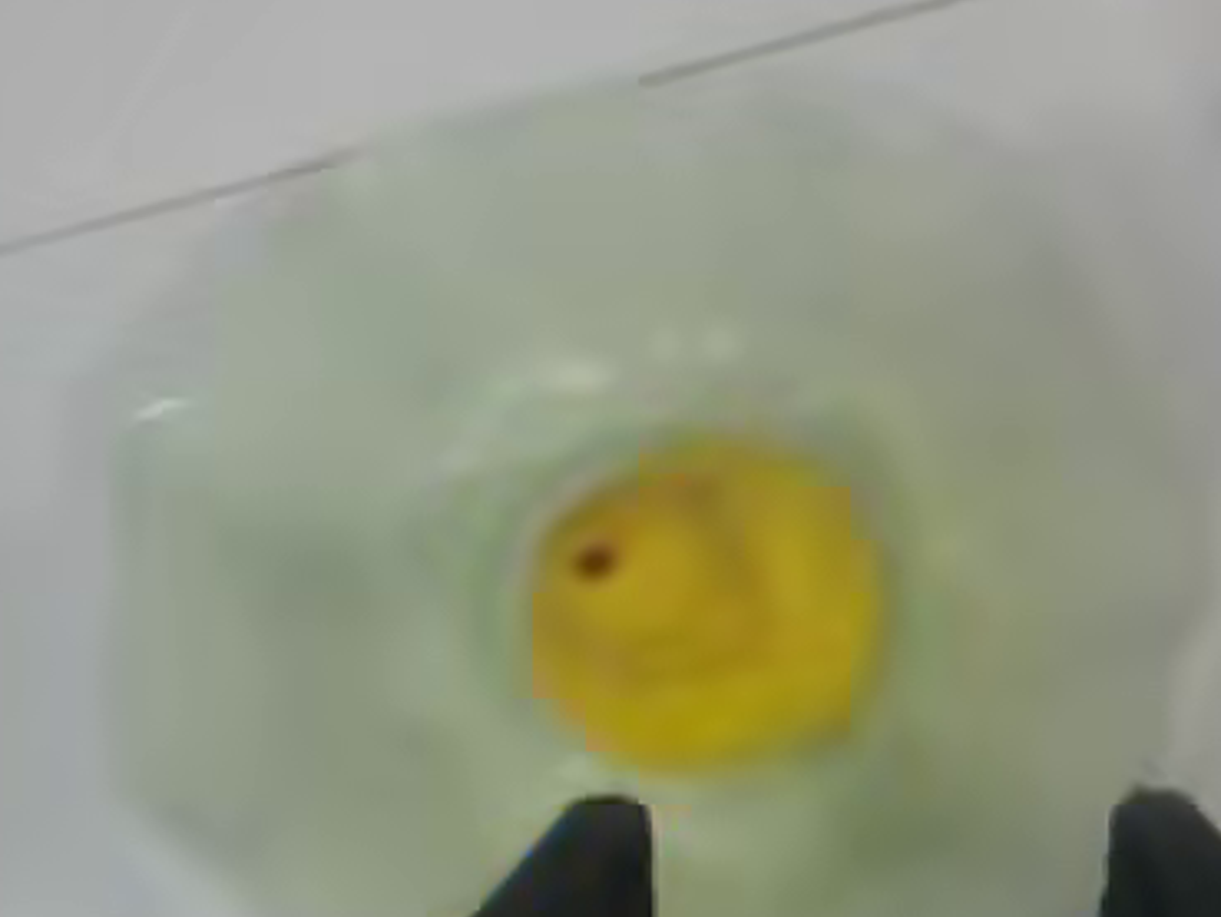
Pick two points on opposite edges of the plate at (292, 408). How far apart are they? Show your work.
True span ≈ 21.1 cm
Opposite edges: (120, 436), (1167, 698)
Span in pixels = sqrt((1167 - 120)^2 + (698 - 436)^2) = 1079 px
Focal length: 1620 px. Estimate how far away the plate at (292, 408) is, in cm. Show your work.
Depth = focal length * true span / span in pixels = 1620 * 21.1 / 1079 = 31.7 cm
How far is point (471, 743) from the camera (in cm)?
35.5
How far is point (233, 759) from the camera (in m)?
0.325
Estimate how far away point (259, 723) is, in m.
0.326
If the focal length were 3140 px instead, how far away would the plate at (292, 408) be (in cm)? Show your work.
Depth = focal length * true span / span in pixels = 3140 * 21.1 / 1079 = 61.4 cm
